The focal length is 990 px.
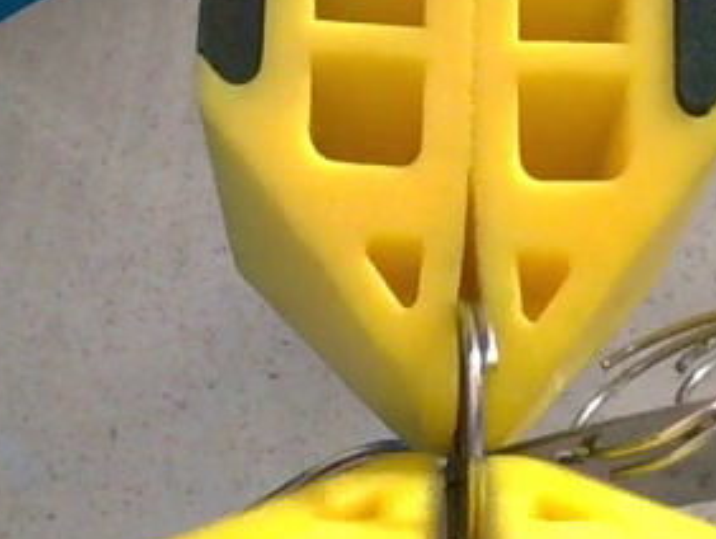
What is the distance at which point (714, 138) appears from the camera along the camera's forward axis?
8.8cm

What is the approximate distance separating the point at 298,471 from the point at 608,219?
1.164ft

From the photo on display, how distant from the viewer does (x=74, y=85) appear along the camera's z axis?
2.247ft

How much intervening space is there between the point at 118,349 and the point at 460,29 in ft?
1.527

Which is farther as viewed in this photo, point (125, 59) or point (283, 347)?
point (125, 59)

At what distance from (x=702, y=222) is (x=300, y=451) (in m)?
0.191

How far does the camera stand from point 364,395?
99 millimetres

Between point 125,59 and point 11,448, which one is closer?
point 11,448

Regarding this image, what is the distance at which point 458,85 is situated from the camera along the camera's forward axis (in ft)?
0.289

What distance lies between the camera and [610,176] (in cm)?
9.3

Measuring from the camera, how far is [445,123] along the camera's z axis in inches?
3.46

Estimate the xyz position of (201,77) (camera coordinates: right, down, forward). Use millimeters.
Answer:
(-14, -17, 90)

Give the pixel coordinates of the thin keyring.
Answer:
(468, 387)

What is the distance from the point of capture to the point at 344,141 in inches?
3.83

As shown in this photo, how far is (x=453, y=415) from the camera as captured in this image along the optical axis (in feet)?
0.290

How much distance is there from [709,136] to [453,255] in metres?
0.026

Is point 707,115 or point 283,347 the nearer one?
point 707,115

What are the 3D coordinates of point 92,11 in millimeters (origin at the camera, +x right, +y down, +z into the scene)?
(-193, -189, 723)
